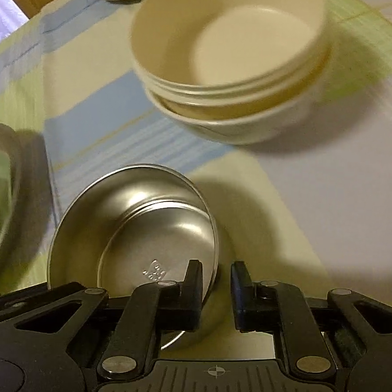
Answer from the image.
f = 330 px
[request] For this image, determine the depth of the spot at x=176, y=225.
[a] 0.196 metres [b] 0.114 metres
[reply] [a]
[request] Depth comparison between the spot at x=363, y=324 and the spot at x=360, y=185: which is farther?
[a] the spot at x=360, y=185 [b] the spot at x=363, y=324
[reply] [a]
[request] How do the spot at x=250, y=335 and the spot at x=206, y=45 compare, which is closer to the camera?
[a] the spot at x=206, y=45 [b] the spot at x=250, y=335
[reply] [b]
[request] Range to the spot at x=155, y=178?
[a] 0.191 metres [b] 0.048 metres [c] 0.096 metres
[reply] [a]
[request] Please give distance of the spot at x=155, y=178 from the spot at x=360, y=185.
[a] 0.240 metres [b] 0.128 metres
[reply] [b]
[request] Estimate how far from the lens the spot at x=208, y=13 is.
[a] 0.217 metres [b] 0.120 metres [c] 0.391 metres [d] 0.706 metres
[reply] [a]
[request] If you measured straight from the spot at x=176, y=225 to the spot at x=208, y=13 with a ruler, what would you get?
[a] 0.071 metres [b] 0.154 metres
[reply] [b]
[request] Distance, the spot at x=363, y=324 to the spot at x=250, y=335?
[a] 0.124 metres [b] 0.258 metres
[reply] [a]
